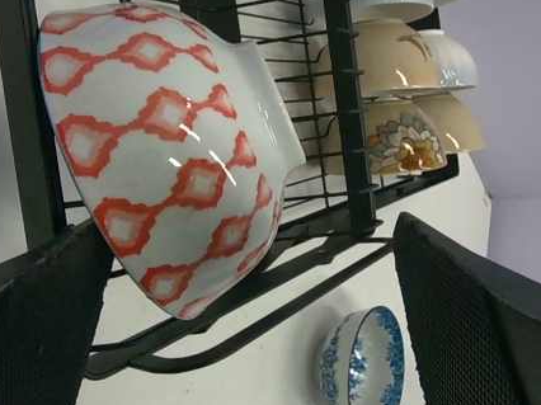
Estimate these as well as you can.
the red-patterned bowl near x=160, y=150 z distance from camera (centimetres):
14
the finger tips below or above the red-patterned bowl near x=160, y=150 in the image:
below
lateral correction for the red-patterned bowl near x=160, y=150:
left
